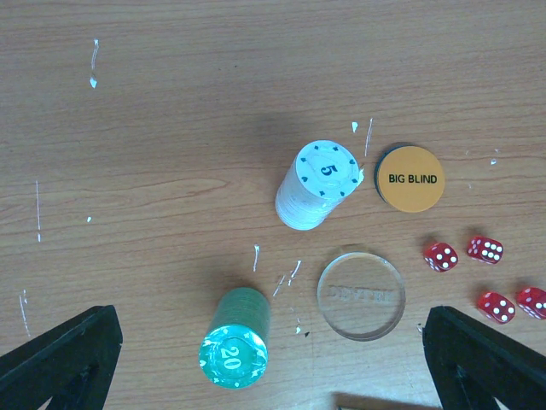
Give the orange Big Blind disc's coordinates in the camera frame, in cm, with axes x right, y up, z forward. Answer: (10.2, 1.9, 24.0)
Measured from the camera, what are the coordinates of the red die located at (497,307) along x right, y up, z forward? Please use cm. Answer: (15.4, -6.8, 22.3)
